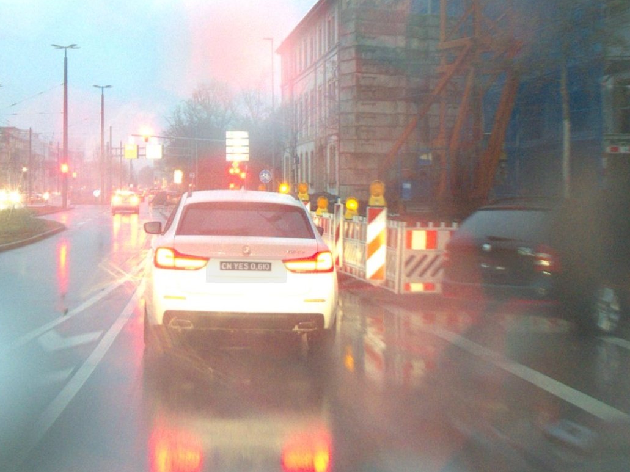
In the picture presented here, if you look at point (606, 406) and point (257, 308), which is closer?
point (606, 406)

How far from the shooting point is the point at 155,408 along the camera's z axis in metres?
8.12

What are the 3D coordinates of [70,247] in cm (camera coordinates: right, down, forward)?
(-199, 9, 794)

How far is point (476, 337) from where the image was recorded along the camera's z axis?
1435cm

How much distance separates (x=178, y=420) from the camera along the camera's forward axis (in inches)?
318

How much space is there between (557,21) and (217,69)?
61.1 m

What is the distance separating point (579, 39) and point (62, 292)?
12650mm

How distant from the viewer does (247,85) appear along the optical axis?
2988 inches

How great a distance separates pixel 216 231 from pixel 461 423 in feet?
23.2

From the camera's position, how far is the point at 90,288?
8078 mm

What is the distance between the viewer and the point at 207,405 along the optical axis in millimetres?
8163

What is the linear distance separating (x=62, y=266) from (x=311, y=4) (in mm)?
7477

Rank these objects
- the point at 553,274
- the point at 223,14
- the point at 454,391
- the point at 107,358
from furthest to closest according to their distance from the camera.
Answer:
the point at 223,14 → the point at 454,391 → the point at 553,274 → the point at 107,358

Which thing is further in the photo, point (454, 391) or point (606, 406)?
point (454, 391)

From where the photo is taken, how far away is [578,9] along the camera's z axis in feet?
53.8

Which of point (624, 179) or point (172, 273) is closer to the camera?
point (172, 273)

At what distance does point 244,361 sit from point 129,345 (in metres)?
0.98

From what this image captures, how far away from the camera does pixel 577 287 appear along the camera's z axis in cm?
1073

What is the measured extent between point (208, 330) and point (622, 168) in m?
17.4

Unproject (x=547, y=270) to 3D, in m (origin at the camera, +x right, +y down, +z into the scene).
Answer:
(2.46, 0.34, 10.81)

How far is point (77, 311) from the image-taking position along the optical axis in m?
8.06

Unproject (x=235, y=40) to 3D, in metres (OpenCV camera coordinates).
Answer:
(-6.12, -14.38, 75.29)

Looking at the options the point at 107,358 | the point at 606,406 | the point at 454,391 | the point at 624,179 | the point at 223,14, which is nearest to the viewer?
the point at 606,406
